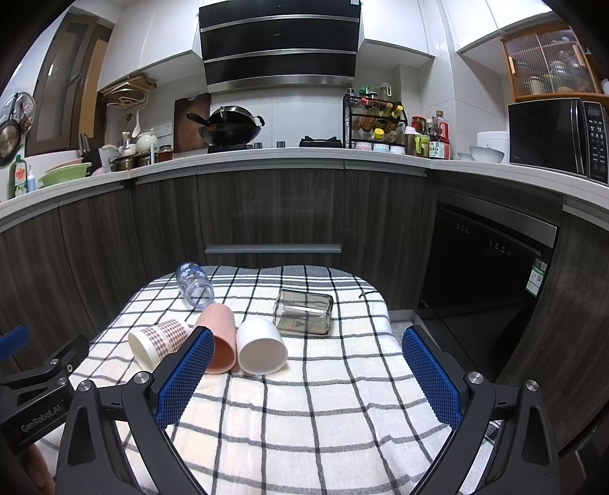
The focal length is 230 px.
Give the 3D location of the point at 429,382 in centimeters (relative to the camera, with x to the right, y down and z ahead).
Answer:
(5.0, 4.9, 7.7)

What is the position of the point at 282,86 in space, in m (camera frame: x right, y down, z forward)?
(-0.152, -1.070, 1.131)

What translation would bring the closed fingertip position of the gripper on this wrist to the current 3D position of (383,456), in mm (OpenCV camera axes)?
(79, 168, 44)

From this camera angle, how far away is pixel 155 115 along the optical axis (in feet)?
3.618

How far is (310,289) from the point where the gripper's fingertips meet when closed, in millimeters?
392

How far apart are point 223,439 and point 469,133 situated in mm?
1320

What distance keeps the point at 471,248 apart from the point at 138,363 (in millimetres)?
901

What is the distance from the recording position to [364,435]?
203mm

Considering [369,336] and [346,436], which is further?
[369,336]

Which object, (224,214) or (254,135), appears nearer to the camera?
(224,214)

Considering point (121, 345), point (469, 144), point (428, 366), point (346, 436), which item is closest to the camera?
point (428, 366)

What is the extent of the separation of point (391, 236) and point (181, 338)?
2.801 feet

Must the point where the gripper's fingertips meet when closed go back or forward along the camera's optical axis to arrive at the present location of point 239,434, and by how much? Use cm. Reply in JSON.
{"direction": "forward", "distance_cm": 7.2}

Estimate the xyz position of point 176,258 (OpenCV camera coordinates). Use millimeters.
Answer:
(-602, -16, 954)

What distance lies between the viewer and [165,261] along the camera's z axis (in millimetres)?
957

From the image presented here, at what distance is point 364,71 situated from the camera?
1050 millimetres

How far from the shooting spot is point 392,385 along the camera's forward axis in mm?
267

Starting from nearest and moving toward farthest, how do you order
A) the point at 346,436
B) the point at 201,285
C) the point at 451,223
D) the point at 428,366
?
the point at 428,366, the point at 346,436, the point at 201,285, the point at 451,223

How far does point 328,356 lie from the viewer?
0.330 metres

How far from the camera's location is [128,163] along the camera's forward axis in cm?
108.1

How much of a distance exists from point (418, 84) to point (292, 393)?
1604 mm

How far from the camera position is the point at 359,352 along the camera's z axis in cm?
33.7

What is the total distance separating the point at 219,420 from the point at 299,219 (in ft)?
2.550

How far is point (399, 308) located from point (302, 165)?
78.0cm

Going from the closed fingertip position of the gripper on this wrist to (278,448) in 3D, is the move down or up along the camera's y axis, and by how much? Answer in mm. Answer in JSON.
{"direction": "down", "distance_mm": 162}

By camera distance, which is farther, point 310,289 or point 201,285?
point 310,289

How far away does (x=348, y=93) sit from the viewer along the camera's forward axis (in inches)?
41.77
